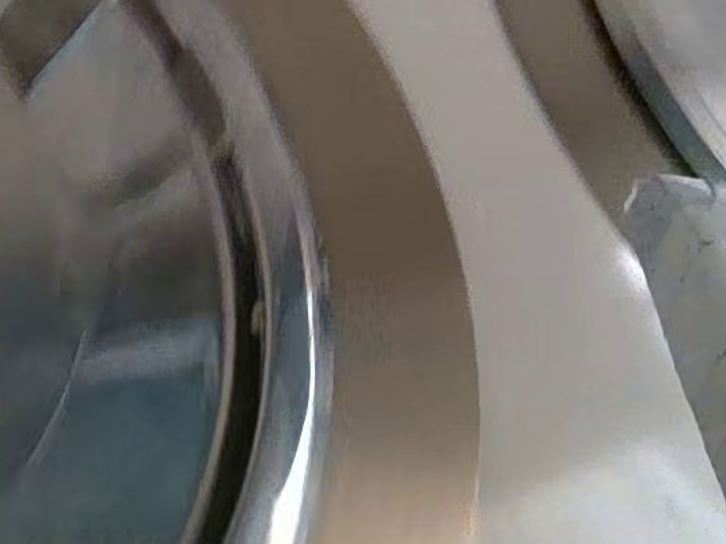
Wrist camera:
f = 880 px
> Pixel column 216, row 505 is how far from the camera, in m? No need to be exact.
0.16 meters
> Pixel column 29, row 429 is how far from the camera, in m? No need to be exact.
0.15 meters
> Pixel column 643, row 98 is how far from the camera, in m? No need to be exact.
0.27 meters
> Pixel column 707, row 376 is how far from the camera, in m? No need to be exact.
0.12 meters
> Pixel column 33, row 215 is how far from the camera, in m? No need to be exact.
0.17 meters
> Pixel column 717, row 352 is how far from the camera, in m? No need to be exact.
0.11 meters
